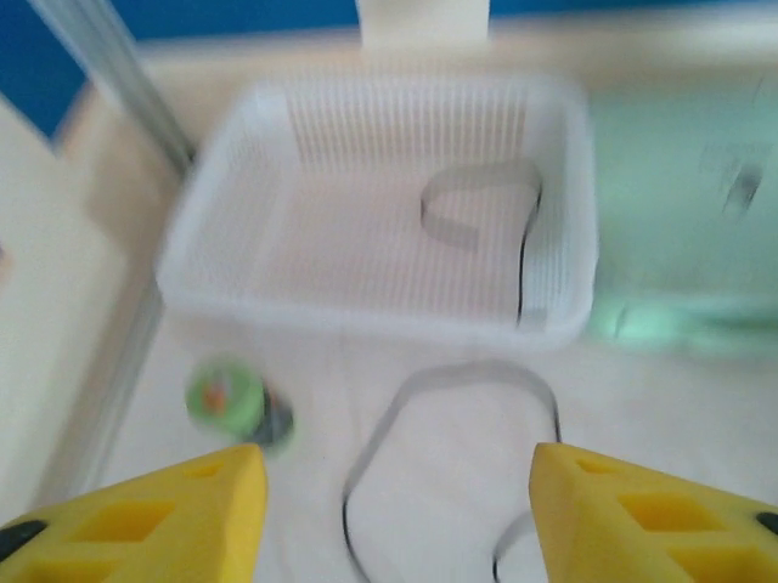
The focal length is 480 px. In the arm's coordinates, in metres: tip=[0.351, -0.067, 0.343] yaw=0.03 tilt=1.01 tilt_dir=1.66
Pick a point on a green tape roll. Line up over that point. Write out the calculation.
Green tape roll: pixel (225, 398)
Where the gripper would land: (441, 557)
Error right in the picture ≈ -0.141 m
Error up in the picture ≈ 0.094 m
Picture right, in the arm's axes = (cos(yaw), sin(yaw)) = (cos(0.03), sin(0.03)) = (1.000, 0.030)
Picture up, in the arm's axes = (-sin(yaw), cos(yaw)) = (-0.030, 1.000)
Move = error right × picture right + error up × picture up = -0.141 × (1.000, 0.030) + 0.094 × (-0.030, 1.000) = (-0.144, 0.090) m
New position = tip + move = (0.351, -0.067) + (-0.144, 0.090) = (0.207, 0.023) m
Length of the move = √((-0.144)² + 0.090²) = 0.170 m
Already lined up (within 0.02 m)? 0.170 ≥ 0.02, so no
